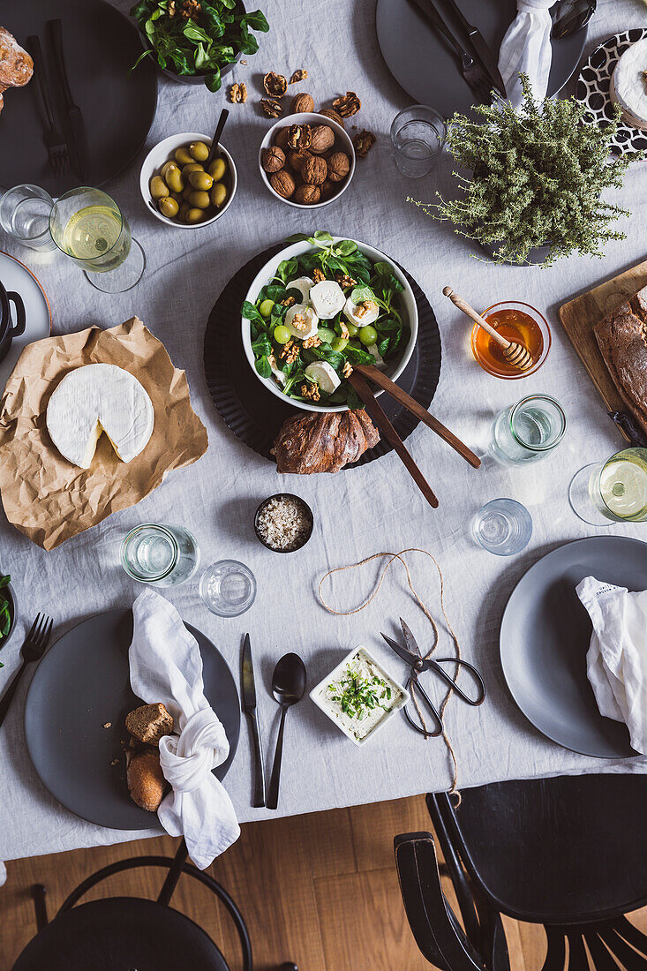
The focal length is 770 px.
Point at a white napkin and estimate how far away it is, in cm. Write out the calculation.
Pixel: (194, 724)
Edge pixels: (150, 590), (212, 861)
Span in pixels = √((212 - 150)² + (861 - 590)²) = 278 px
Actual span ≈ 33.0 cm
Depth = focal length × actual span / span in pixels = 770 × 33.0 / 278 = 91.4 cm
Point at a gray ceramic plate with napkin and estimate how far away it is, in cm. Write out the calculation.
Pixel: (100, 703)
Edge pixels: (56, 796), (185, 625)
Span in pixels = √((185 - 56)² + (796 - 625)²) = 214 px
Actual span ≈ 26.1 cm
Depth = focal length × actual span / span in pixels = 770 × 26.1 / 214 = 93.9 cm
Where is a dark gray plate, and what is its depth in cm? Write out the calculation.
Pixel: (564, 642)
Edge pixels: (557, 741), (576, 541)
Span in pixels = √((576 - 557)² + (741 - 541)²) = 201 px
Actual span ≈ 25.2 cm
Depth = focal length × actual span / span in pixels = 770 × 25.2 / 201 = 96.5 cm
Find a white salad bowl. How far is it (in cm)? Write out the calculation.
Pixel: (299, 252)
Edge pixels: (243, 327), (416, 313)
Span in pixels = √((416 - 243)² + (327 - 313)²) = 174 px
Actual span ≈ 20.5 cm
Depth = focal length × actual span / span in pixels = 770 × 20.5 / 174 = 90.7 cm
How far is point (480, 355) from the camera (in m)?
0.976
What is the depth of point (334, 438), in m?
0.901
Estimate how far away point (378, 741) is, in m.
0.942
